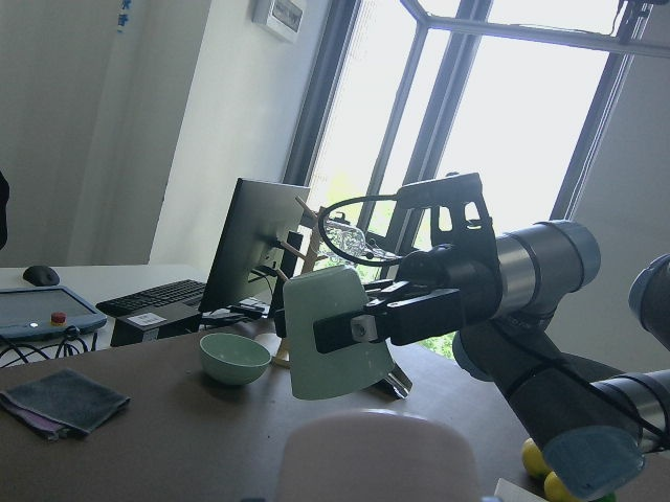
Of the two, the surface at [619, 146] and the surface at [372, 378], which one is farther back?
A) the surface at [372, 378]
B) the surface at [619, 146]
B) the surface at [619, 146]

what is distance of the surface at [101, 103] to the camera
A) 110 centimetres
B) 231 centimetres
B) 231 centimetres

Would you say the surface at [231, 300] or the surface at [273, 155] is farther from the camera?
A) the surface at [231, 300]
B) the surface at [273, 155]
B) the surface at [273, 155]

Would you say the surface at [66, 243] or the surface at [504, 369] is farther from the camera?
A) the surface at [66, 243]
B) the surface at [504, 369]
A) the surface at [66, 243]

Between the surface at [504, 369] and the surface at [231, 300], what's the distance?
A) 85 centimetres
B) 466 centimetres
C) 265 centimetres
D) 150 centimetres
A) 85 centimetres

